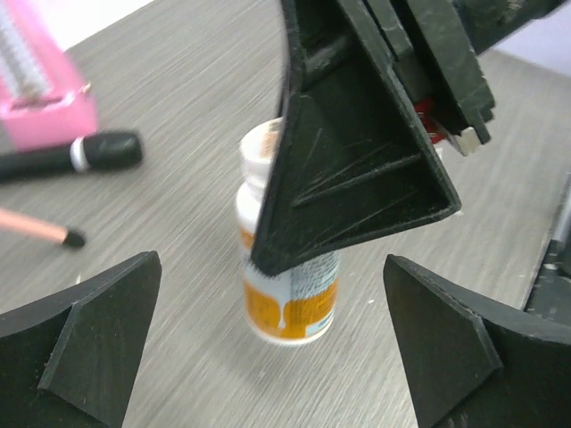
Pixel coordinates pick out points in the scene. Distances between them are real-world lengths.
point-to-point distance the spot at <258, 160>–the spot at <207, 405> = 258 mm
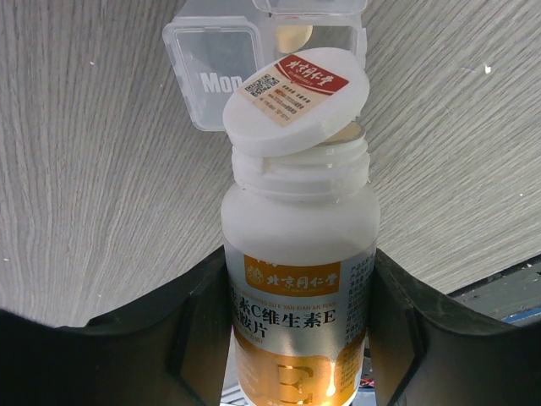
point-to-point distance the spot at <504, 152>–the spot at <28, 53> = 196 mm
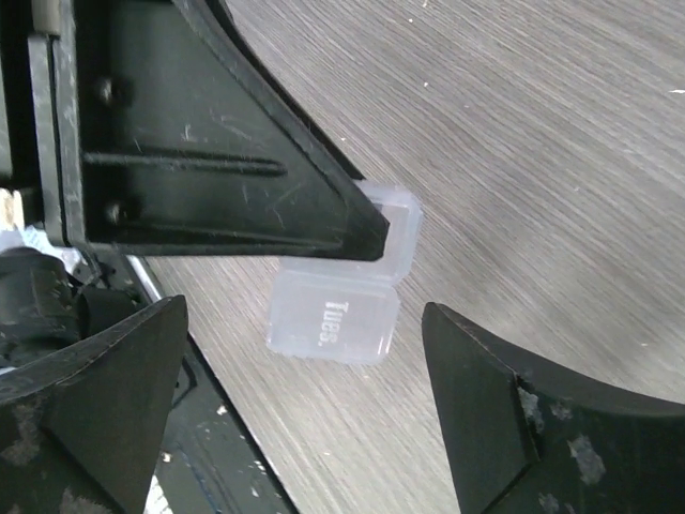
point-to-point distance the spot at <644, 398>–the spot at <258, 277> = 330 mm
